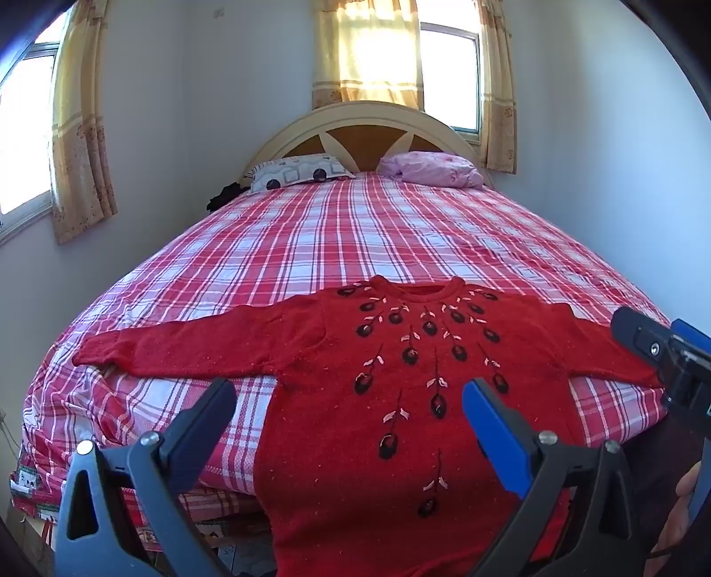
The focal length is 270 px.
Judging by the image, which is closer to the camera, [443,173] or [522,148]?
[443,173]

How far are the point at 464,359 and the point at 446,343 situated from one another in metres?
0.037

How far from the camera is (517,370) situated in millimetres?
262

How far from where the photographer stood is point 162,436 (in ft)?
0.208

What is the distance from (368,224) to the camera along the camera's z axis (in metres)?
0.747

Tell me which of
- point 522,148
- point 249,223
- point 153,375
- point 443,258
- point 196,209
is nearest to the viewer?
point 153,375

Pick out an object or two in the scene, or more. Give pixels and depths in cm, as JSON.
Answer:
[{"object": "red sweater", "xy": [400, 369], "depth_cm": 30.2}, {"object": "plaid bed", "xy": [356, 231], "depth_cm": 70.2}]

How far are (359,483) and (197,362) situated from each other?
0.251 m

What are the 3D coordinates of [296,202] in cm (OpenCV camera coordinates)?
(-20.4, -40.4, 103.7)

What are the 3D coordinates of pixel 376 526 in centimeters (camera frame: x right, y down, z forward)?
(2.7, 20.6, 18.4)

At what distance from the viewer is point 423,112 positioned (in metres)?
1.494

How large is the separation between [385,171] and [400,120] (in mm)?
447

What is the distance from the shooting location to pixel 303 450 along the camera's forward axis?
0.740ft

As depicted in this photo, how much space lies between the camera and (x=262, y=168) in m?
1.412

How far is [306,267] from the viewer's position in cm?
53.5

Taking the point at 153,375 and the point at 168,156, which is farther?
the point at 168,156

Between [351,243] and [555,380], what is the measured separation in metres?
0.514

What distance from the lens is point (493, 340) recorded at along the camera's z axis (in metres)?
0.310
